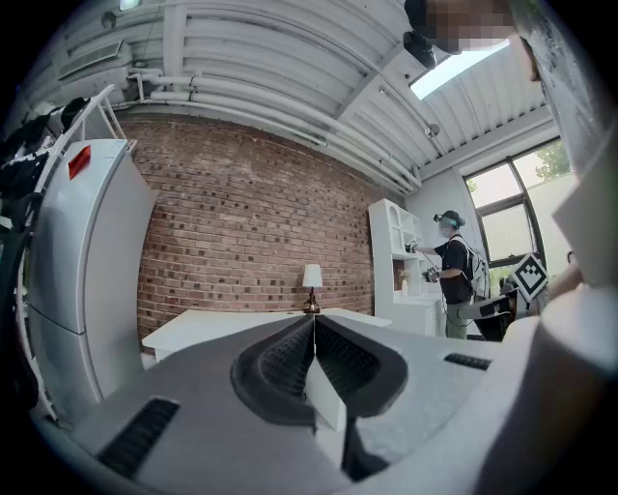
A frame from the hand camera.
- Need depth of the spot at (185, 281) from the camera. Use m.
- 0.800 meters.
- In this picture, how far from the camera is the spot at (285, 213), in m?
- 1.264 meters.
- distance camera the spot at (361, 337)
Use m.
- 0.070 meters.
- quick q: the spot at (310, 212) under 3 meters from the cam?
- Yes.
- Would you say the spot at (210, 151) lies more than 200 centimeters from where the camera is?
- No.
